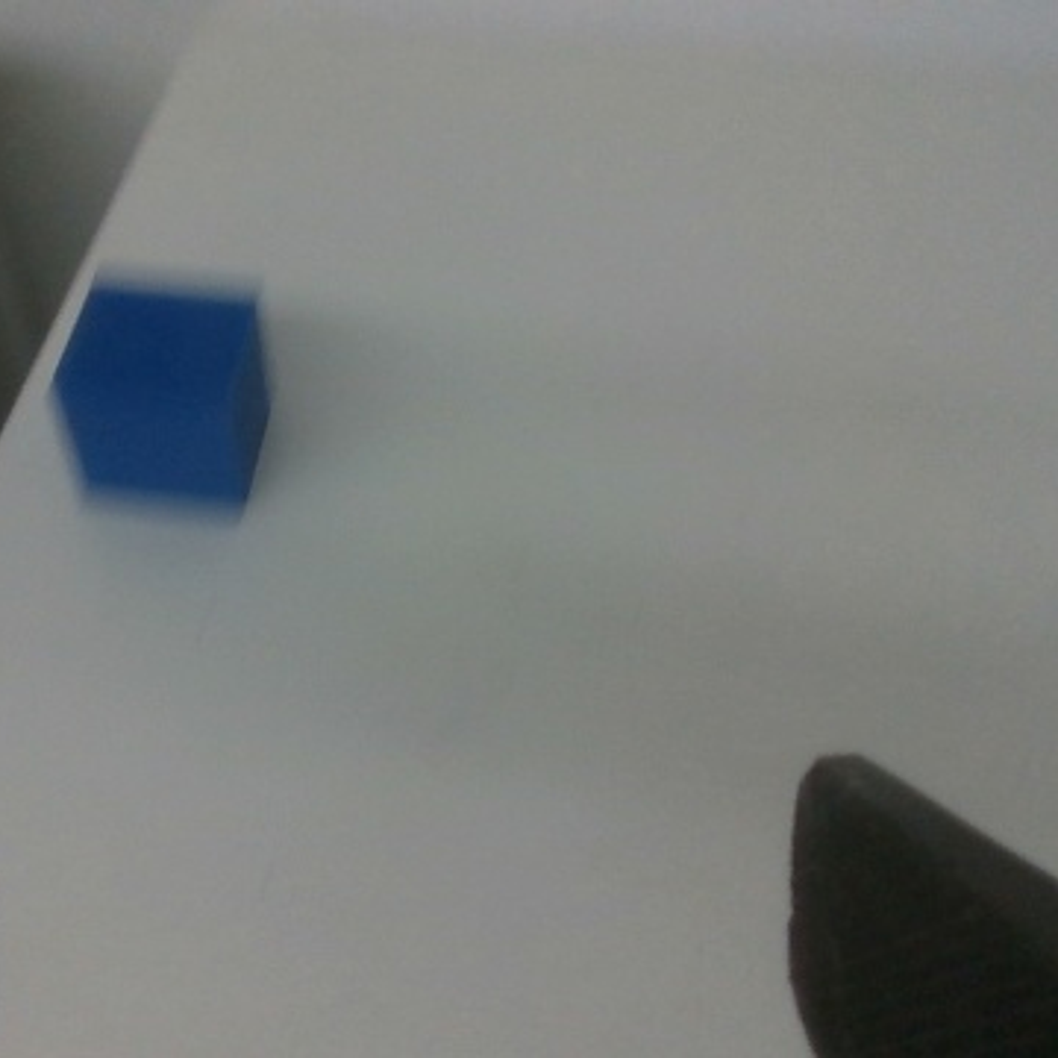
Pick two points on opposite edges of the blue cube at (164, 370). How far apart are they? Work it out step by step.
Physical span ≈ 6.5 cm
Endpoints: (154, 500), (171, 287)
Span in the image = √((171 - 154)² + (500 - 287)²) = 214 px
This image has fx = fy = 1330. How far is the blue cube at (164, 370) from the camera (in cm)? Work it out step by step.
Depth = focal length · physical span / span in the image = 1330 · 6.5 / 214 = 40.4 cm
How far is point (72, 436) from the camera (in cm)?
39.0
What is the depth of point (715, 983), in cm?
31.3
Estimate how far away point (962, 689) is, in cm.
35.9
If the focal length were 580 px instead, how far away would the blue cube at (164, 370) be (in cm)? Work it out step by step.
Depth = focal length · physical span / span in the image = 580 · 6.5 / 214 = 17.6 cm
